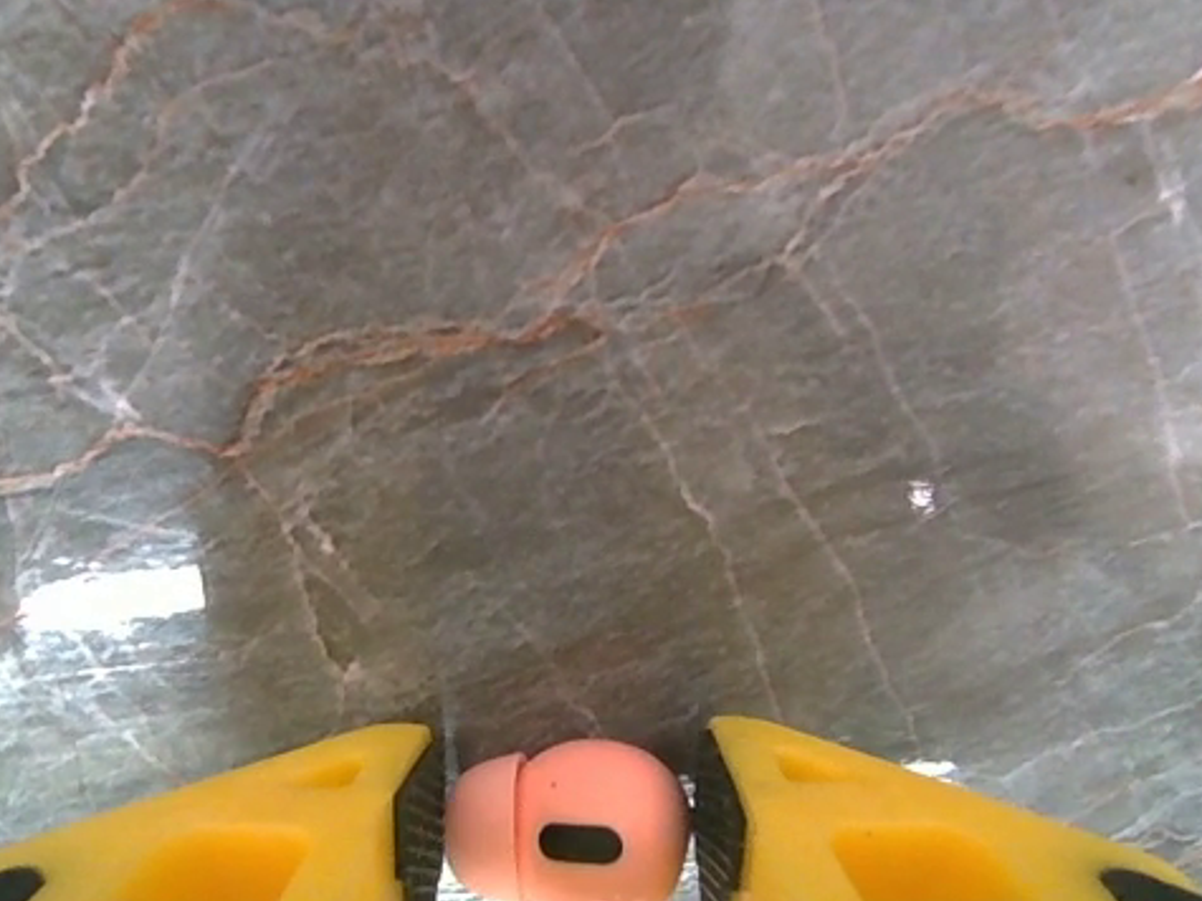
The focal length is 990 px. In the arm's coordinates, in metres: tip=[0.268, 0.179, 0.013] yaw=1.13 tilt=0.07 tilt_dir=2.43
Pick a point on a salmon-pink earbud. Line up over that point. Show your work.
Salmon-pink earbud: at (570, 823)
Where the gripper would land: (570, 761)
Offset right in the picture ≈ 0.000 m
Offset up in the picture ≈ 0.001 m
Picture right, in the arm's axes = (cos(yaw), sin(yaw)) = (cos(1.13), sin(1.13)) = (0.427, 0.904)
Picture up, in the arm's axes = (-sin(yaw), cos(yaw)) = (-0.904, 0.427)
Move = offset right × picture right + offset up × picture up = 0.000 × (0.427, 0.904) + 0.001 × (-0.904, 0.427) = (-0.001, 0.000) m
Goal = tip + move = (0.268, 0.179) + (-0.001, 0.000) = (0.267, 0.179) m
Distance to move = √((-0.001)² + 0.000²) = 0.001 m
Lined up already (within 0.02 m)? 0.001 < 0.02, so yes
